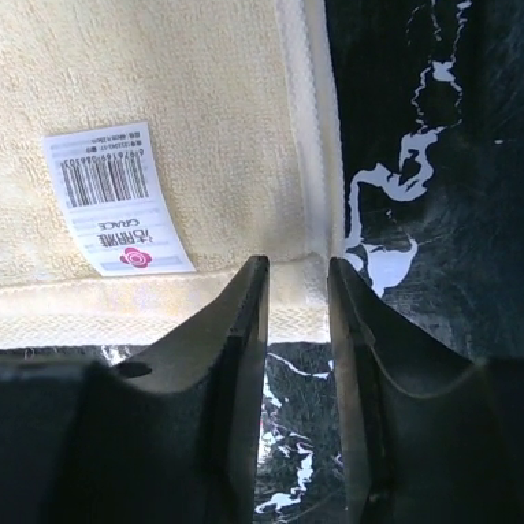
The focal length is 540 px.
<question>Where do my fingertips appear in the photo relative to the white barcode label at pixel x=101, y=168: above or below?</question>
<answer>The fingertips appear below the white barcode label at pixel x=101, y=168 in the photo.</answer>
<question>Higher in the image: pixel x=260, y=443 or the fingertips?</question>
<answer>The fingertips are higher in the image.</answer>
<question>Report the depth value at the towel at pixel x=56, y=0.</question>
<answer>The towel sits about 11.8 cm away.</answer>
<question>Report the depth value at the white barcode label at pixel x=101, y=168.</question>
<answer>The white barcode label at pixel x=101, y=168 sits about 13.8 cm away.</answer>
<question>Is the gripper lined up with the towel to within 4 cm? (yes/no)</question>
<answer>no</answer>
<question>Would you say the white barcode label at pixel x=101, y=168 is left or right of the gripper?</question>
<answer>That's left.</answer>
